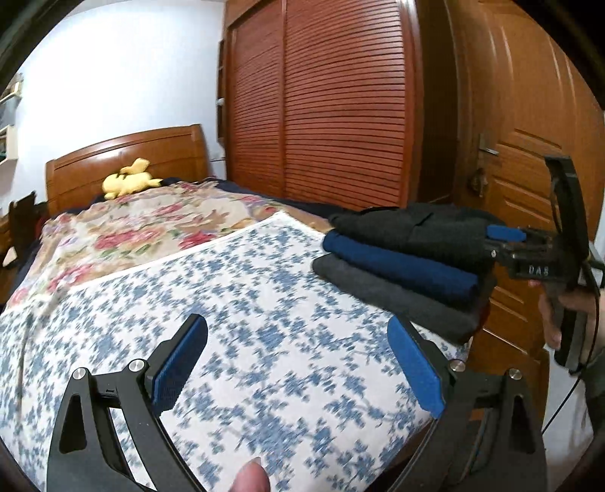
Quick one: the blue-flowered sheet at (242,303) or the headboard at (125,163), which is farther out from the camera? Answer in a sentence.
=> Between the blue-flowered sheet at (242,303) and the headboard at (125,163), the one that lies farther from the camera is the headboard.
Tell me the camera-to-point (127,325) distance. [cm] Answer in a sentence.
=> In this image, the depth of point (127,325) is roughly 36.7 centimeters.
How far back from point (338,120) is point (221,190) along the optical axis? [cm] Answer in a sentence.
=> How much farther point (221,190) is than point (338,120) from the camera: 50.2 centimeters.
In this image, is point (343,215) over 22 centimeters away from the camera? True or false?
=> true
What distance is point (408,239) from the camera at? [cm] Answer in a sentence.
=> Point (408,239) sits 36.5 centimeters from the camera.
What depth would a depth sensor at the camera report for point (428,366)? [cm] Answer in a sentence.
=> Looking through the camera, point (428,366) is about 7.2 centimeters away.
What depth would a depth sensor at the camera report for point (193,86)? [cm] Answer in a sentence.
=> The distance between the lens and point (193,86) is 139.2 centimeters.
